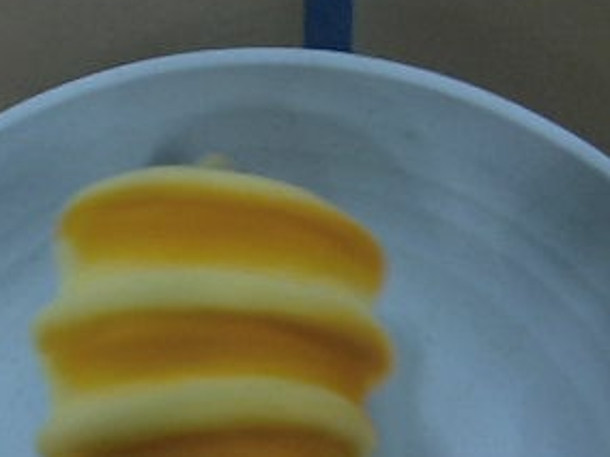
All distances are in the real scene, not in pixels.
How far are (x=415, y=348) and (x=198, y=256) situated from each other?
2.39 inches

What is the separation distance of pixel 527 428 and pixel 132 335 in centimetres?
8.5

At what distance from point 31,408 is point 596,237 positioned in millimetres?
114

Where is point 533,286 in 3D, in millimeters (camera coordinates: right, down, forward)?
(43, 11, 195)

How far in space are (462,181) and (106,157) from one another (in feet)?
0.219

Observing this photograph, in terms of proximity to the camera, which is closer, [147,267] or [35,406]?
[147,267]

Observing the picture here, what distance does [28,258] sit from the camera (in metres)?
0.193

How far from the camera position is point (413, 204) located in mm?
195

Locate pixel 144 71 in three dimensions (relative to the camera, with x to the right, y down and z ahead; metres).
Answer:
(-0.028, -0.028, 0.177)

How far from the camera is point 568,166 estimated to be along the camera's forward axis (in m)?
0.180

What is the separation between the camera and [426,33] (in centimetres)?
20.8

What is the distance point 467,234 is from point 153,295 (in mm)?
71

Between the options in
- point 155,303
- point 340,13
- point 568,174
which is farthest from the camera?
point 340,13

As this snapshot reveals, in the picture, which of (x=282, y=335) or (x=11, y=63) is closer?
(x=282, y=335)

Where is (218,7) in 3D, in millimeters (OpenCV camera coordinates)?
(-18, -46, 211)

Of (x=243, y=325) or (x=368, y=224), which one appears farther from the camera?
(x=368, y=224)

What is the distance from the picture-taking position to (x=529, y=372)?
195mm

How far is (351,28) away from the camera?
0.209 m

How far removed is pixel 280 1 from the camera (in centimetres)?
21.1

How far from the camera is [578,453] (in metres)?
0.193

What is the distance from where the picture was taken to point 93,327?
0.498 ft

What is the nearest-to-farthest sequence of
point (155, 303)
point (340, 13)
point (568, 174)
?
point (155, 303)
point (568, 174)
point (340, 13)
